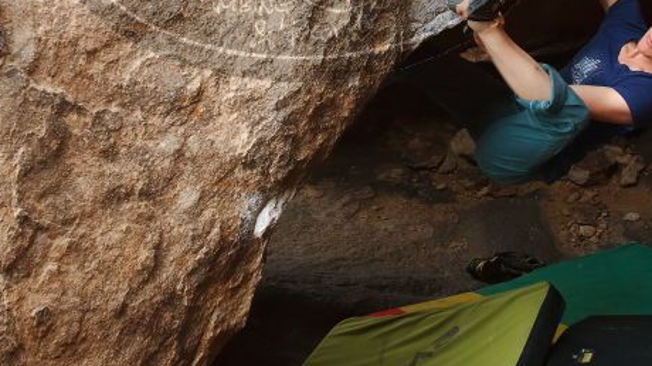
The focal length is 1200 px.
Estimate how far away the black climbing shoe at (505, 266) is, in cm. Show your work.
Edge pixels: (469, 276), (537, 258)
True size across the line of sight ≈ 24.4 cm
Size in pixels = √((537 − 469)² + (276 − 258)²) = 70 px
Distance from the camera = focal length × true size ÷ size in pixels = 1200 × 24.4 ÷ 70 = 418.3 cm
